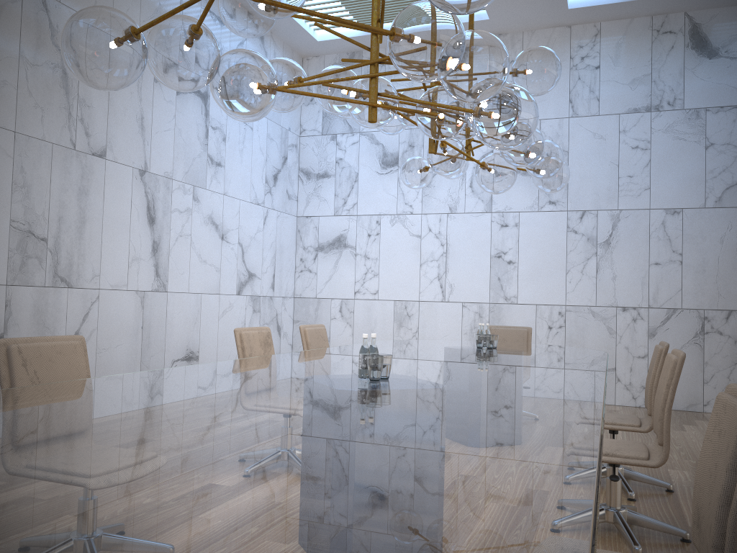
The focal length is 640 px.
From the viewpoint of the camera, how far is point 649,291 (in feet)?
26.4

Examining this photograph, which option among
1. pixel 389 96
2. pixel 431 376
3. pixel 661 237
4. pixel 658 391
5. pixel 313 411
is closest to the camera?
pixel 313 411

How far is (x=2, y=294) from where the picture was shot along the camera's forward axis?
16.8 ft

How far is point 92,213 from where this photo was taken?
5.99 m

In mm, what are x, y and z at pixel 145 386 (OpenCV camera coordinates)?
(-894, 440, 2561)

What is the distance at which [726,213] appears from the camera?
778cm

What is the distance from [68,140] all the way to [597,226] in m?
6.25

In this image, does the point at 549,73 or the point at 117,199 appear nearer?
the point at 549,73

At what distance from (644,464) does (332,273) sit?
6.74 m

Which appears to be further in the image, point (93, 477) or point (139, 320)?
point (139, 320)

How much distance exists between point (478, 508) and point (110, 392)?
1697mm

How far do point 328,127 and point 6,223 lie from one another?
548 centimetres

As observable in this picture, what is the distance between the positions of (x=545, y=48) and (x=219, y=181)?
16.9 ft

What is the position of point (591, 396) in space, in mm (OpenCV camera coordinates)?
(938, 503, 2679)

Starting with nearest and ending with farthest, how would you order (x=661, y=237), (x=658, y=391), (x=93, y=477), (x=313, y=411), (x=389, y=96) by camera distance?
1. (x=93, y=477)
2. (x=313, y=411)
3. (x=389, y=96)
4. (x=658, y=391)
5. (x=661, y=237)

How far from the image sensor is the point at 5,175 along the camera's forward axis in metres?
5.13

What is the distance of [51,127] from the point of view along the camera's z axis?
5.54 metres

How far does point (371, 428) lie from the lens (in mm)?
1837

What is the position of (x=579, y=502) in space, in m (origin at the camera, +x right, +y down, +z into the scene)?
(0.39, 0.42, 1.20)

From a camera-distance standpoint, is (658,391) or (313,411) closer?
(313,411)

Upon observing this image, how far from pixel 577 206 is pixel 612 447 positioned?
216 inches

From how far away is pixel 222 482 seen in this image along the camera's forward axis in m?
1.25

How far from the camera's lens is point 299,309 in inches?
385
